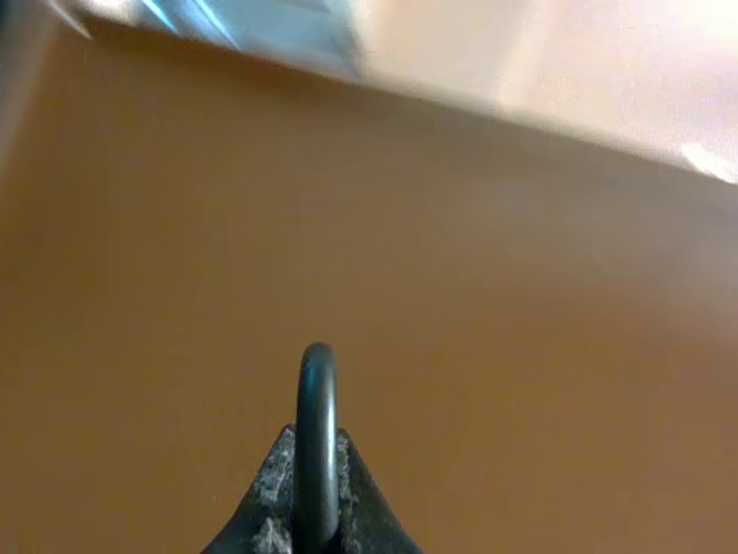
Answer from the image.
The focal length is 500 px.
How far from the camera would you say pixel (303, 485) is? Tell me briefly.
Its depth is about 68 mm.

Depth to pixel (706, 403), please. Tell me briefly.
Close to 356 mm.

Tell me if pixel (236, 100) is beyond 800 mm from the camera. (yes/no)
No.

Quick one: depth of pixel (408, 359)? Tell me briefly.
I'd estimate 393 mm.

For the log: distance between pixel (159, 293) and pixel (303, 485)? Tell me briefly.
Just about 413 mm.

For this image, determine the depth of pixel (323, 214). Tell me briefly.
Somewhere near 411 mm.

How far off is pixel (236, 100) from pixel (706, 403)? Tell me briefly.
Close to 425 mm.

